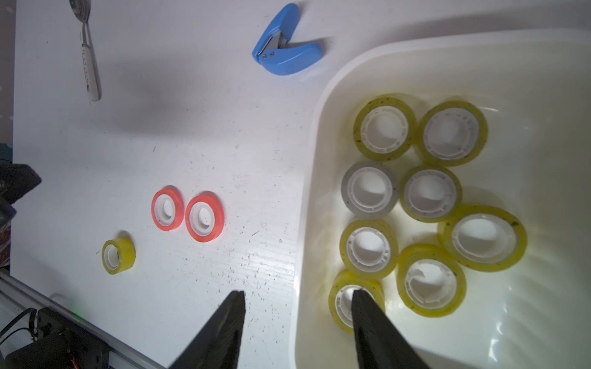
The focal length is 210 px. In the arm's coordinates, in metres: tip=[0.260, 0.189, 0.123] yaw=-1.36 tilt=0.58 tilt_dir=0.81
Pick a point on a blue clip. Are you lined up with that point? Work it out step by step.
Blue clip: pixel (282, 60)
Going straight down, the gripper lands at: (336, 239)
Gap right in the image ≈ -0.048 m
Gap up in the image ≈ 0.158 m
Image right, in the arm's axes = (cos(yaw), sin(yaw)) = (cos(-1.36), sin(-1.36)) = (0.209, -0.978)
Image up, in the arm's axes = (-sin(yaw), cos(yaw)) = (0.978, 0.209)
Move = gap right · image right + gap up · image up = -0.048 · (0.209, -0.978) + 0.158 · (0.978, 0.209) = (0.144, 0.080) m
Goal = tip + move = (0.260, 0.189) + (0.144, 0.080) = (0.404, 0.269) m
Distance to move = √(0.144² + 0.080²) = 0.165 m
Lined up (within 0.02 m)? 0.165 ≥ 0.02, so no
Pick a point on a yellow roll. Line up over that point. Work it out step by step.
Yellow roll: pixel (483, 236)
Going straight down, the gripper lands at: (336, 239)
Gap right in the image ≈ 0.115 m
Gap up in the image ≈ 0.013 m
Image right, in the arm's axes = (cos(yaw), sin(yaw)) = (cos(-1.36), sin(-1.36)) = (0.209, -0.978)
Image up, in the arm's axes = (-sin(yaw), cos(yaw)) = (0.978, 0.209)
Move = gap right · image right + gap up · image up = 0.115 · (0.209, -0.978) + 0.013 · (0.978, 0.209) = (0.037, -0.110) m
Goal = tip + move = (0.260, 0.189) + (0.037, -0.110) = (0.297, 0.079) m
Distance to move = √(0.037² + (-0.110)²) = 0.116 m
Lined up before the move (within 0.02 m)? 0.116 ≥ 0.02, so no
